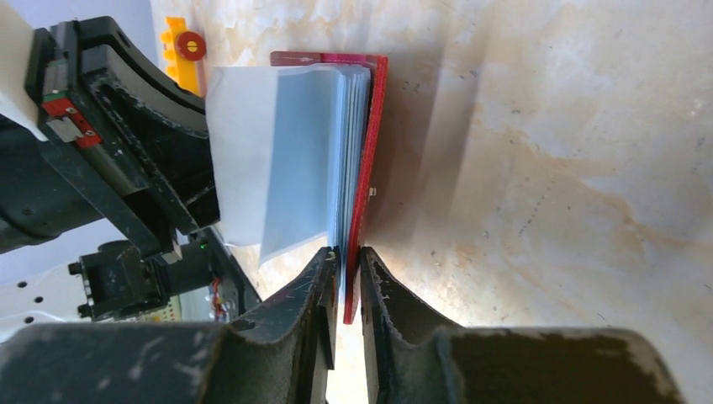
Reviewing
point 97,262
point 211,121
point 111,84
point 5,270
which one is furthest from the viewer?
point 5,270

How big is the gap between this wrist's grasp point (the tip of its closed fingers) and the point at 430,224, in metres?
0.04

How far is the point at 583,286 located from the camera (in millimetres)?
115

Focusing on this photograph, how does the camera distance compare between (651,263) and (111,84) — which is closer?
(651,263)

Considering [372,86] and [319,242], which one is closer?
[372,86]

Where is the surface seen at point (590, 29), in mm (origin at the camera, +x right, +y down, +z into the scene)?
(65, -48, 100)

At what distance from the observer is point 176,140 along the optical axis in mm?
167

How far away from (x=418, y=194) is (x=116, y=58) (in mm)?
137

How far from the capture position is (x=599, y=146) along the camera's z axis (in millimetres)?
104

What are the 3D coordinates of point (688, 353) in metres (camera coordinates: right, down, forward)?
(0.089, 0.040, 0.097)

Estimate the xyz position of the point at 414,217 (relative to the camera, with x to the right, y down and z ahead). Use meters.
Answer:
(0.027, 0.006, 0.172)

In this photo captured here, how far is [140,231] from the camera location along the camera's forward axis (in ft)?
0.56

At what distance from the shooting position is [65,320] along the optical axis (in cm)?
36.7

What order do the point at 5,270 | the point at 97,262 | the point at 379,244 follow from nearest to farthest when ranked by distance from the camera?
the point at 379,244, the point at 97,262, the point at 5,270

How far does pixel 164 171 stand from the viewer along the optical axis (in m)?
0.17

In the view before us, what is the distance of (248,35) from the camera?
277 millimetres

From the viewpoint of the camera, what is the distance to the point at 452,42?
0.14 m

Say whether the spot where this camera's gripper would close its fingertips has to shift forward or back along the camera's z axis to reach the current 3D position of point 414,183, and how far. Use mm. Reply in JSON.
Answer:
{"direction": "forward", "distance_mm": 19}

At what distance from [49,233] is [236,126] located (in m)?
0.10

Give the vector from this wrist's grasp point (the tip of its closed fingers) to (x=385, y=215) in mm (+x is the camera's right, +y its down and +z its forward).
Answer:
(19, -15, 40)

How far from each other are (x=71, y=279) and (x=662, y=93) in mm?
491

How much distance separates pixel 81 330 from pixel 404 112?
14.7cm

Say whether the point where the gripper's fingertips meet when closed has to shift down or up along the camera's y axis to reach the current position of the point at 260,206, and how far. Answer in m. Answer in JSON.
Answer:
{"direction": "up", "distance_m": 0.020}

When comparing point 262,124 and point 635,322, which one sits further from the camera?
point 262,124

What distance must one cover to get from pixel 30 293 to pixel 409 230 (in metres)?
0.41

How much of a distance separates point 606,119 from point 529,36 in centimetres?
3.5

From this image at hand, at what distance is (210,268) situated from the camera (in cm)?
47.6
